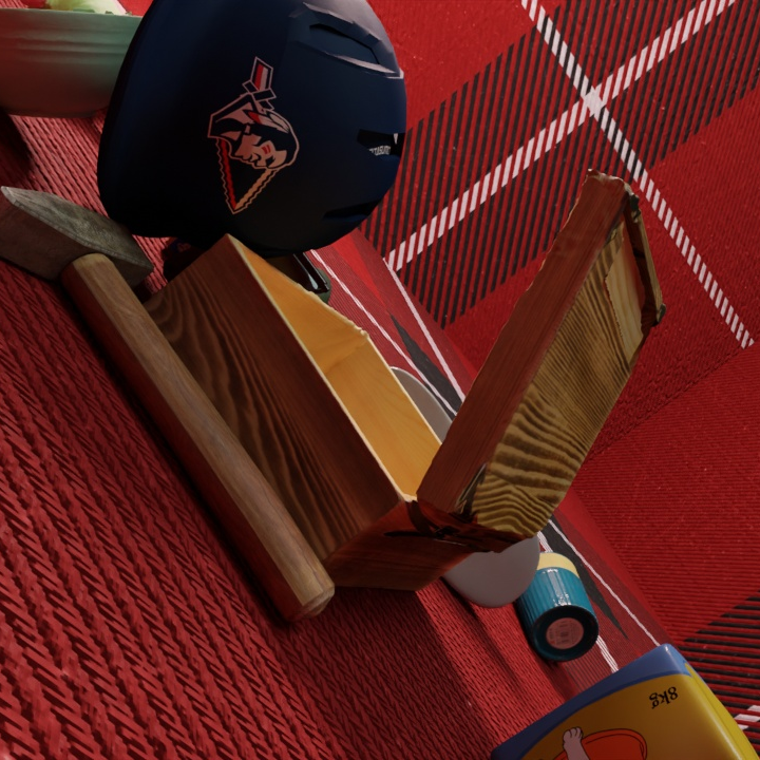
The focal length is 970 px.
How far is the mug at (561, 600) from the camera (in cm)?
112.8
